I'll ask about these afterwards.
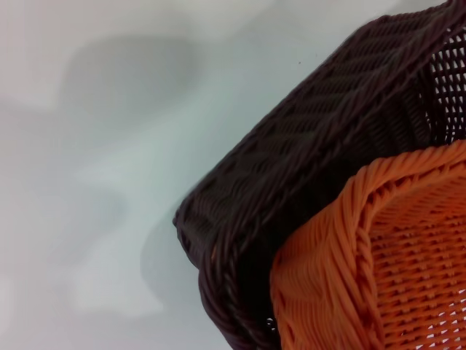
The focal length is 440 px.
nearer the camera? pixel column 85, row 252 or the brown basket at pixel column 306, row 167 the brown basket at pixel column 306, row 167
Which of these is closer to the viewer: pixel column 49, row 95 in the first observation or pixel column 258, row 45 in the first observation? pixel column 49, row 95 in the first observation
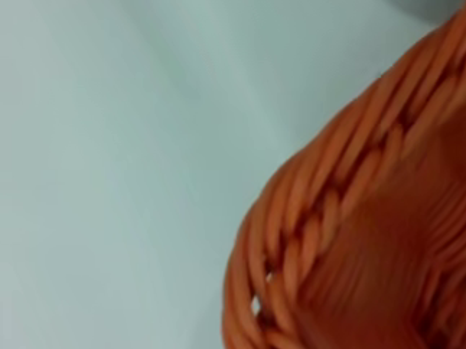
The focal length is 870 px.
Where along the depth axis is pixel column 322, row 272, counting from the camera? 16.5 cm
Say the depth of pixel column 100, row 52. 26.4 cm
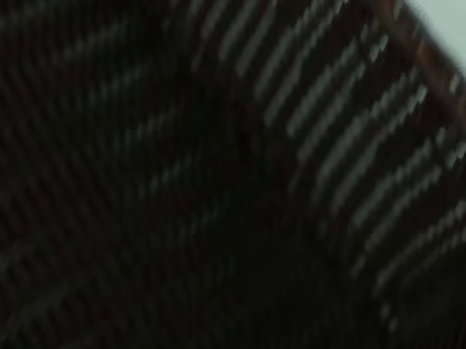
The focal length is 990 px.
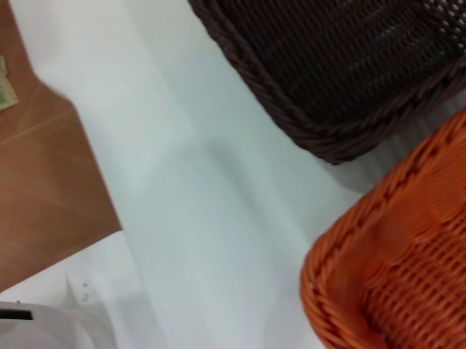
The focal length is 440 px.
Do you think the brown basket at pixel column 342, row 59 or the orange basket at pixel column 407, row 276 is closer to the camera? the orange basket
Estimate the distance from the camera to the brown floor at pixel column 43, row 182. 119.8 cm
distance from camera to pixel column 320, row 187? 33.3 cm
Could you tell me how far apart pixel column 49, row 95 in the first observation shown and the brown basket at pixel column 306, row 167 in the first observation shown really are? 14.0 cm
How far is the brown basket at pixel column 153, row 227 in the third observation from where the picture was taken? 38.0 cm
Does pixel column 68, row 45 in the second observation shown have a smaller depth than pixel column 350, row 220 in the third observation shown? yes
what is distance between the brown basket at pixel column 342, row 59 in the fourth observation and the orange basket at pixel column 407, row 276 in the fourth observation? 18.0 cm
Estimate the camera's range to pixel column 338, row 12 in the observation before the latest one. 35.2 cm
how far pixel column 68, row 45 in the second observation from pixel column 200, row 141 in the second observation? 5.0 cm
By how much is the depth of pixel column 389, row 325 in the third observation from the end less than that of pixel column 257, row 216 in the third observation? 18.4 cm
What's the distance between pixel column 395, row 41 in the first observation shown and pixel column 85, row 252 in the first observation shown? 22.6 cm
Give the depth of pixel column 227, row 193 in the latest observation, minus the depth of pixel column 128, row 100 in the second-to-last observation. -5.9 cm
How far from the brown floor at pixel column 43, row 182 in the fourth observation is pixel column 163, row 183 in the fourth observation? 96.2 cm
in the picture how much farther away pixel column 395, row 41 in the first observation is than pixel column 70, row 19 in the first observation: 3.8 cm
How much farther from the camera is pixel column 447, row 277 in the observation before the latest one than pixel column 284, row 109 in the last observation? 9.8 cm
